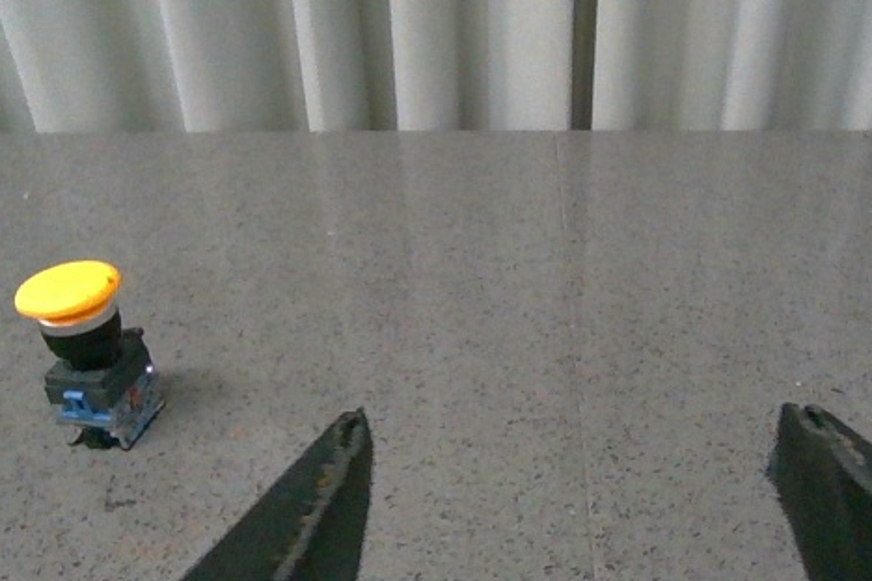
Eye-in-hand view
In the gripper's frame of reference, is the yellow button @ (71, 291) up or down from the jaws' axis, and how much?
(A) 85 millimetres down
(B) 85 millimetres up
A
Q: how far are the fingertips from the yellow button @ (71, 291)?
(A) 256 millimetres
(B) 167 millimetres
A
